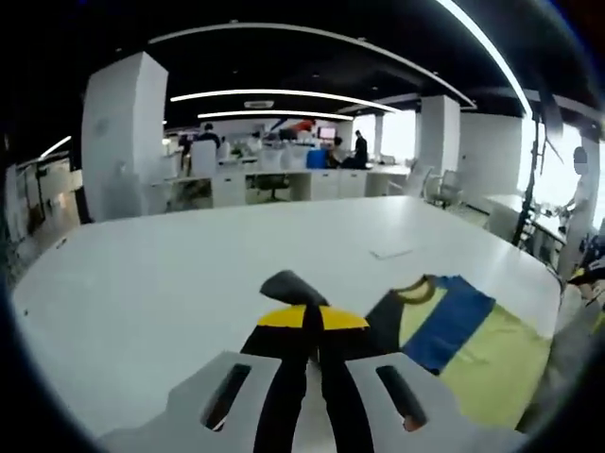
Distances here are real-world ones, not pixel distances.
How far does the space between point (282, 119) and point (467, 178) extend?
5.894m

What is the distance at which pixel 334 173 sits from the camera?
2.453m

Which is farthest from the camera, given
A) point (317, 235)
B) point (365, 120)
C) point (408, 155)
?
point (365, 120)

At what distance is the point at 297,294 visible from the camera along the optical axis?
13.2 centimetres

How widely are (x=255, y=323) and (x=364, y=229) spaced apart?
538 mm

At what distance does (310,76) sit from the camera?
3.543 m

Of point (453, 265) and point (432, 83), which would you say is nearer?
point (453, 265)

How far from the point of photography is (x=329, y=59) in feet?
8.709

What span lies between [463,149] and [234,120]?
6.851 metres

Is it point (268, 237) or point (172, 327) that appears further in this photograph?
point (268, 237)

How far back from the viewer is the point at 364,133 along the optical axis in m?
6.007

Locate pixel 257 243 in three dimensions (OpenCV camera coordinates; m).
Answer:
(-0.165, 0.072, 0.612)

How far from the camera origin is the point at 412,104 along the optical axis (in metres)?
4.451

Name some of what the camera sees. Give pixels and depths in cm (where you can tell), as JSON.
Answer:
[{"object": "white table", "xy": [143, 283], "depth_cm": 36.0}, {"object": "garment", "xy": [473, 341]}]

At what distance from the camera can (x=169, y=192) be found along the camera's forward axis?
235.2 cm

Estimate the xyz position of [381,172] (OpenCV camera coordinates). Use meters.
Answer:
(1.055, -0.724, 2.783)

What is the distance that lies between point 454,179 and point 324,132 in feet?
11.462

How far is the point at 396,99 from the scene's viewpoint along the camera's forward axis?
4.459 metres
